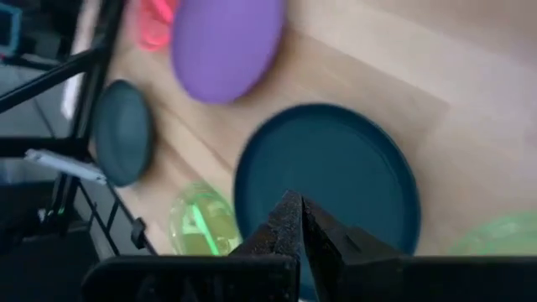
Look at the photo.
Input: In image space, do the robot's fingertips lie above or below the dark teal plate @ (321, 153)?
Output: below
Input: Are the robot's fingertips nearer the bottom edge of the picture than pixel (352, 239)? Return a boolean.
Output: false
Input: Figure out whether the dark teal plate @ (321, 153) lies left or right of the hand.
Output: right
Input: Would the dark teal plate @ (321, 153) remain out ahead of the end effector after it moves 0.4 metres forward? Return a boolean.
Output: false
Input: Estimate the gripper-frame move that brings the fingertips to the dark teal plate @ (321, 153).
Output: 0.042 metres right, 0.044 metres down, 0.166 metres forward
